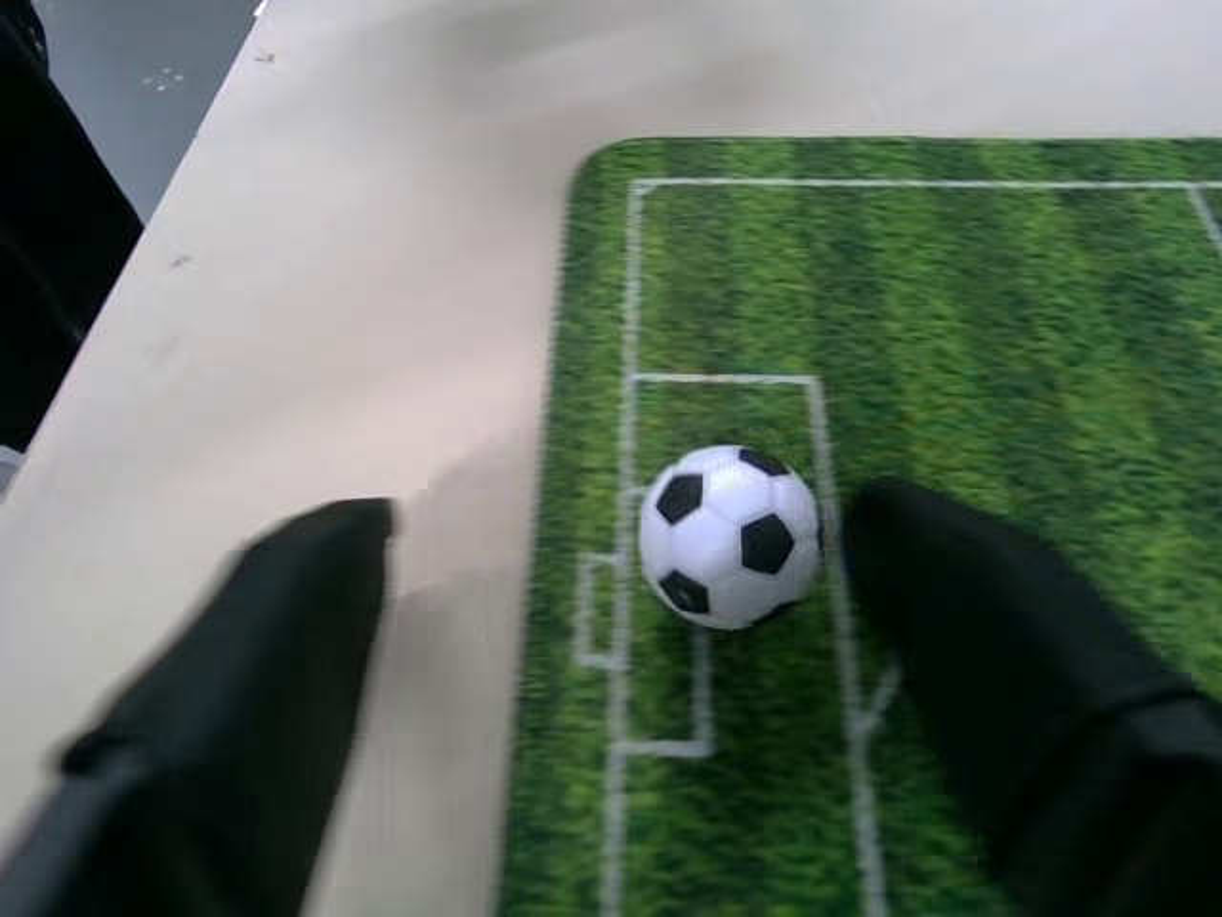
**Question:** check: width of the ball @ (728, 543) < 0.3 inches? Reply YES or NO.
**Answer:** NO.

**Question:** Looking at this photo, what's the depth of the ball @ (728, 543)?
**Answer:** 82 millimetres.

